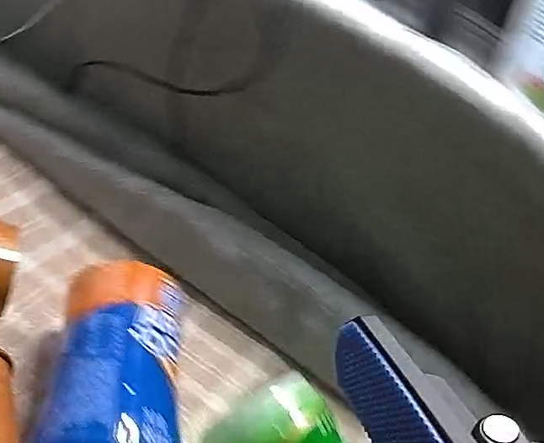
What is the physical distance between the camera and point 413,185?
308 mm

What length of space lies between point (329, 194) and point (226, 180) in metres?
0.074

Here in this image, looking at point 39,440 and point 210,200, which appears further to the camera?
point 210,200

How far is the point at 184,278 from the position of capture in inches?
13.30

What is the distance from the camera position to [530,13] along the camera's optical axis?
0.371m

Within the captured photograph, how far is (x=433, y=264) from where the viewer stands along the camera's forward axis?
0.323m

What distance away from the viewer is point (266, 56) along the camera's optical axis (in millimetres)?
309

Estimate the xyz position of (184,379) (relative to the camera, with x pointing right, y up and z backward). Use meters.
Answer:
(-0.046, -0.091, -0.287)

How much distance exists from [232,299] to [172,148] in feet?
0.380

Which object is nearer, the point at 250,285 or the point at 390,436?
the point at 390,436

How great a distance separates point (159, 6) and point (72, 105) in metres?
0.103

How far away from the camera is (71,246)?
12.62 inches

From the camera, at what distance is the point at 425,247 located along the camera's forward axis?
12.63 inches

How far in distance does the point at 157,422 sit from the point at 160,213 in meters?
0.164

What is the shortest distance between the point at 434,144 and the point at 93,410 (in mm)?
229

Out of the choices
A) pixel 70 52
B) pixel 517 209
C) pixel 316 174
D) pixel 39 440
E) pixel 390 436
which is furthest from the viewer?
pixel 70 52

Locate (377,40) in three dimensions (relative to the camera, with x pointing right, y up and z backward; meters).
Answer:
(0.066, 0.102, -0.289)

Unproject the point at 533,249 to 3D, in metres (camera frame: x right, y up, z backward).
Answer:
(0.165, -0.020, -0.293)

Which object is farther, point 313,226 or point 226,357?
point 313,226

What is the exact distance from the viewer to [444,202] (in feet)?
1.001

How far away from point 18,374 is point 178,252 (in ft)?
0.429

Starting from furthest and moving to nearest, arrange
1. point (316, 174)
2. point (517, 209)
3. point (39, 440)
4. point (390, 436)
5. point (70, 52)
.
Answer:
point (70, 52)
point (316, 174)
point (517, 209)
point (39, 440)
point (390, 436)

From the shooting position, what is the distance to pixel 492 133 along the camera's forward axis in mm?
280
